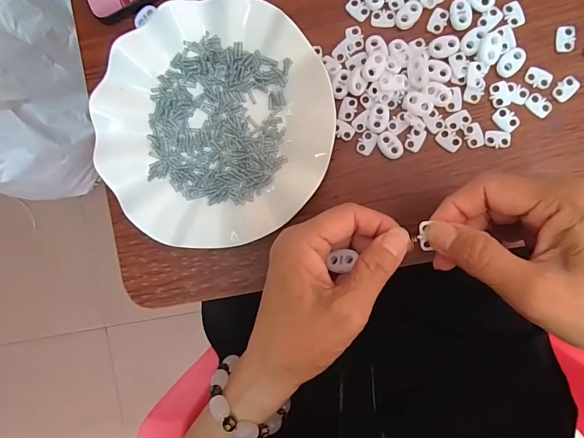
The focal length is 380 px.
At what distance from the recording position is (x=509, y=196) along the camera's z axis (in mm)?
196

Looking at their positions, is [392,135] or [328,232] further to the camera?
[392,135]

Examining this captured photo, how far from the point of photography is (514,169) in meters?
0.286

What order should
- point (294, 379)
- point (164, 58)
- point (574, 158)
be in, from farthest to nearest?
point (164, 58) > point (574, 158) > point (294, 379)

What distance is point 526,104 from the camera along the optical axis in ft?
0.918

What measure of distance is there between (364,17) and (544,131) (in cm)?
16.3

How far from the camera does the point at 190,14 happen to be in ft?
0.986

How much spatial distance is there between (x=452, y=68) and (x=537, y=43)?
0.213 feet

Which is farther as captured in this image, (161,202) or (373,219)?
(161,202)

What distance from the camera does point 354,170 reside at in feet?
0.994

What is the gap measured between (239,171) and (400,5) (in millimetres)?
180

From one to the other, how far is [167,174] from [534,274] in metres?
0.264

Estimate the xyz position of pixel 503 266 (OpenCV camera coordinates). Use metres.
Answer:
(0.105, 0.024, 0.186)

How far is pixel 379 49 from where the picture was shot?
29.1 centimetres

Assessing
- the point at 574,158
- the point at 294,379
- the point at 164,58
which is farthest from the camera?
the point at 164,58

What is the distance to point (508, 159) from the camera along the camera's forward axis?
28.5 cm

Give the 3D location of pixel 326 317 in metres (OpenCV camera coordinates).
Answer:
(0.018, 0.052, 0.201)

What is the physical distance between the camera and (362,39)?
297 millimetres

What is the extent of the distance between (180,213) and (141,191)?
37 mm

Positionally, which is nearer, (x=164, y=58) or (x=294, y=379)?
(x=294, y=379)

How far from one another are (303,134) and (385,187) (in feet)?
0.255

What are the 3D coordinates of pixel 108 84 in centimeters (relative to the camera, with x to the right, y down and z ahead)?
(-14.4, -10.6, 30.7)

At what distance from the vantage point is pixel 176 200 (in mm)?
310
